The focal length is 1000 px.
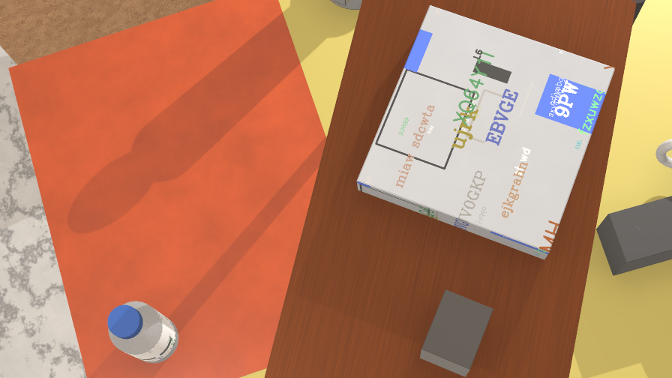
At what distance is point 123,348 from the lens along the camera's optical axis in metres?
0.95

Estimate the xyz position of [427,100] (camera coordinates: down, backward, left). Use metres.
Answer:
(-0.067, -0.757, -0.069)

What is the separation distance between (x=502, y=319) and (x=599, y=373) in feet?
1.05

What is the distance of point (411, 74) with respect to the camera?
0.76m

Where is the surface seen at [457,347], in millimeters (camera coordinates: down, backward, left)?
(107, -679, -82)

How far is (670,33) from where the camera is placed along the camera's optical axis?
1.10 meters

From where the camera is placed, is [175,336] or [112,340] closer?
[112,340]

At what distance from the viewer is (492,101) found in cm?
75.4

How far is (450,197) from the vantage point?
28.94 inches

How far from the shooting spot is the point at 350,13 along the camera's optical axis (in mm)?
1132

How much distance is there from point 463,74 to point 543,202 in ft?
0.38

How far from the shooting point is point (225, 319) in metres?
1.04

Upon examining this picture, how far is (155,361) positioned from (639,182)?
53.7 centimetres

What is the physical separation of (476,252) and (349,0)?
1.472 ft

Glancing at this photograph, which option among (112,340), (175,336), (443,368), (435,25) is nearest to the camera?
(443,368)

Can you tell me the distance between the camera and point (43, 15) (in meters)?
1.37

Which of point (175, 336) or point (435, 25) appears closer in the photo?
point (435, 25)

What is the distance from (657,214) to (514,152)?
0.31 metres

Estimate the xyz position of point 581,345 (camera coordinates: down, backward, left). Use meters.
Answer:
(0.158, -1.014, -0.248)

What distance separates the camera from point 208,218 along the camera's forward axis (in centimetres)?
107.5

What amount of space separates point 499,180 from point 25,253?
1.39 meters

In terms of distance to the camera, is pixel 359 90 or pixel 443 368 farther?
pixel 359 90

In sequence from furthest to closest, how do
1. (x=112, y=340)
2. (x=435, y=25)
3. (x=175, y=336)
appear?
1. (x=175, y=336)
2. (x=112, y=340)
3. (x=435, y=25)
